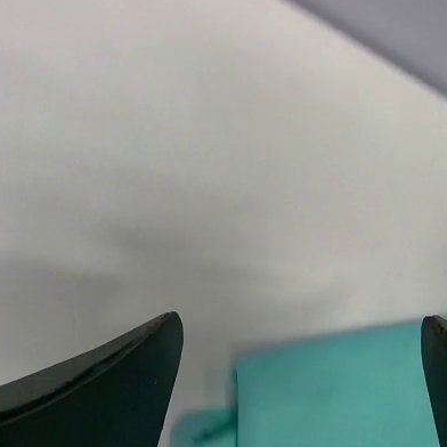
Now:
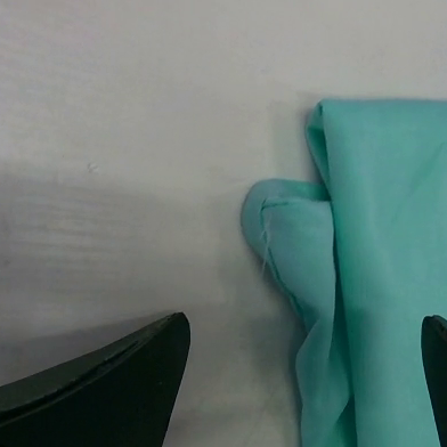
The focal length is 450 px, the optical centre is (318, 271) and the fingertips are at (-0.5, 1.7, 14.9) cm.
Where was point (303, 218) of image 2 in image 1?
[211, 445]
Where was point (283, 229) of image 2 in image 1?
out of view
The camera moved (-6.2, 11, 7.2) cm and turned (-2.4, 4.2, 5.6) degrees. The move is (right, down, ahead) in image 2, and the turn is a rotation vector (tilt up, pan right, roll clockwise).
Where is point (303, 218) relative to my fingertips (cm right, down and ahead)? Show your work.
Match in image 1: (211, 445)
Lens distortion: small
With the camera's turn undone = (211, 445) rotated by (2.4, -4.2, -5.6) degrees = (194, 438)
Parallax in y = 438 - 218 = 220 px
Pixels from centre = 438 - 271 = 167 px
Depth = (focal length × move down - pixels from centre × move ahead) / parallax = (450 × 11 - 167 × 7.2) / 220 = (4950 - 1202.4) / 220 = 3747.6 / 220 = 17.0 cm
Right of the camera = (x - centre x) × depth / focal length = (303 - 318) × 17.0 / 450 = -0.6 cm
Down from the camera = (y - centre y) × depth / focal length = (218 - 271) × 17.0 / 450 = -2.0 cm
From the fingertips = (right, down, depth) - fingertips = (-0.6, -2.0, 17.0) - (-0.5, 1.7, 14.9) = (-0.1, -3.7, 2.1) cm
Is that point where the fingertips would close? no
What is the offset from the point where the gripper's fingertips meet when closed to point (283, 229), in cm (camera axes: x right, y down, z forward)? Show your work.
Match in image 1: out of view, so can't triangulate
Depth ≈ 16.3 cm
Right of the camera = (x - centre x) × depth / focal length = (283 - 318) × 16.3 / 450 = -1.3 cm
Down from the camera = (y - centre y) × depth / focal length = (229 - 271) × 16.3 / 450 = -1.5 cm
From the fingertips = (right, down, depth) - fingertips = (-1.3, -1.5, 16.3) - (-0.5, 1.7, 14.9) = (-0.8, -3.2, 1.4) cm
Is that point where the fingertips would close? no
